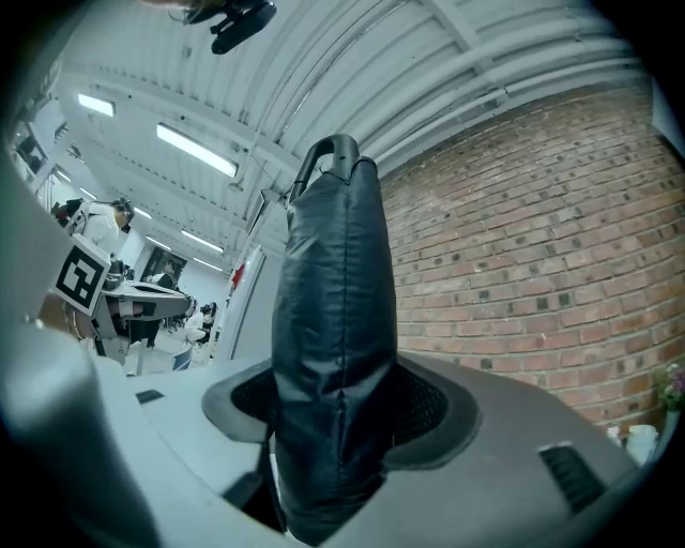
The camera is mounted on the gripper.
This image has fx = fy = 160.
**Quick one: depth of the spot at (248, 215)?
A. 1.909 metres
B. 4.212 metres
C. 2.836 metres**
C

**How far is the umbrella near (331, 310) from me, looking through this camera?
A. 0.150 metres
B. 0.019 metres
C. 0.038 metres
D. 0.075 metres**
D

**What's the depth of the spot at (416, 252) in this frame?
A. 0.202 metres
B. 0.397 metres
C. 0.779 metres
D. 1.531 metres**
C

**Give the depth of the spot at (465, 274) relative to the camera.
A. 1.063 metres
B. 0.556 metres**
B

